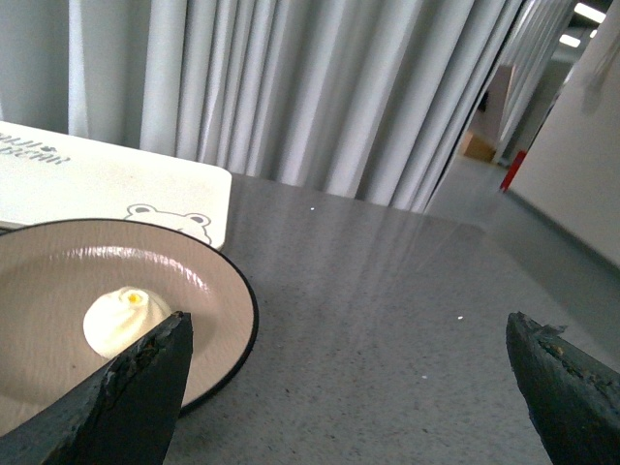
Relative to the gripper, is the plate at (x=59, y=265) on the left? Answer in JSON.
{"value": true}

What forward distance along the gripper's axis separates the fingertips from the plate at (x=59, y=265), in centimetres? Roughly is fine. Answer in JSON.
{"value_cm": 18}

